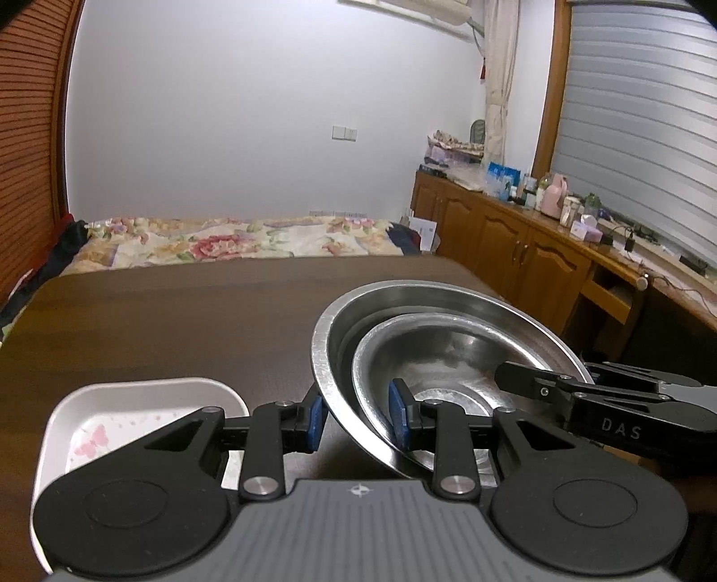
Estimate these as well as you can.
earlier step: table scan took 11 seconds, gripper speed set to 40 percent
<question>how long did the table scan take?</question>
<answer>11 seconds</answer>
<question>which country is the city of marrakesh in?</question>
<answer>morocco</answer>
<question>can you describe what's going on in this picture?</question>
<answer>a black gripper is reaching over a dark table with a pair of nested shiny metal bowls and a white dish with a pink design on it. behind the table there's floral fabric, and along the right side a wooden cabinet with a cluttered top sits by a window with blinds.</answer>
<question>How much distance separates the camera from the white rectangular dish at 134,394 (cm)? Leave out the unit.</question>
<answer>18.2</answer>
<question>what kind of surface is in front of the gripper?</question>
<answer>a dark brown tabletop</answer>
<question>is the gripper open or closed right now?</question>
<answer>it's open, with a clear gap between its two fingers.</answer>
